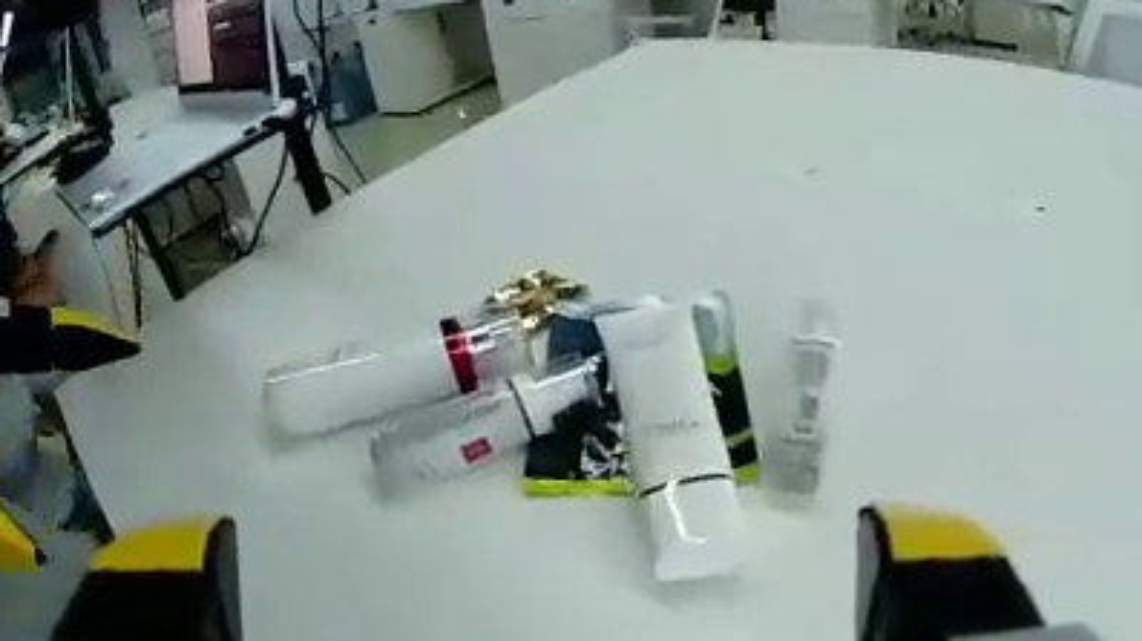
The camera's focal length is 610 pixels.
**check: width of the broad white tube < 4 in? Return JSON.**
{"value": true}

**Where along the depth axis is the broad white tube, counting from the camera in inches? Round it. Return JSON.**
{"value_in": 10}

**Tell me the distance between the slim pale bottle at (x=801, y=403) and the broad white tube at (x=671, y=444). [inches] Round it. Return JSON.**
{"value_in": 3}

